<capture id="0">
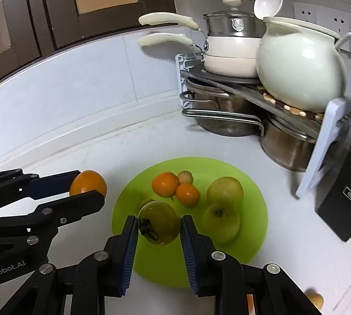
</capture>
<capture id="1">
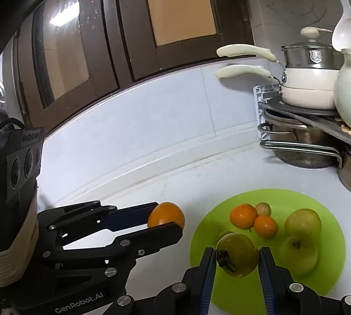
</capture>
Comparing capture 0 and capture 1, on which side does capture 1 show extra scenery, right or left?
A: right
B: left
B
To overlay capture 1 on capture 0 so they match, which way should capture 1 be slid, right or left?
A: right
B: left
B
